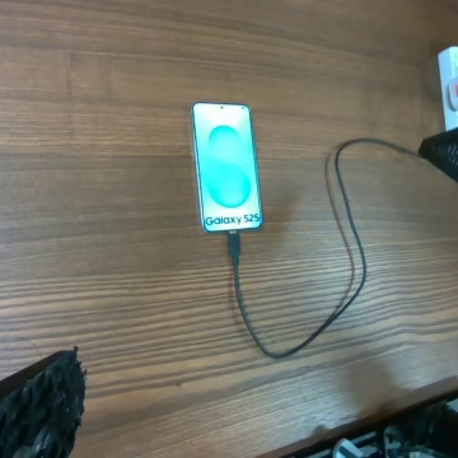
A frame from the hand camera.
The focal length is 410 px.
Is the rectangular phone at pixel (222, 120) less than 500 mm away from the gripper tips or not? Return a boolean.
true
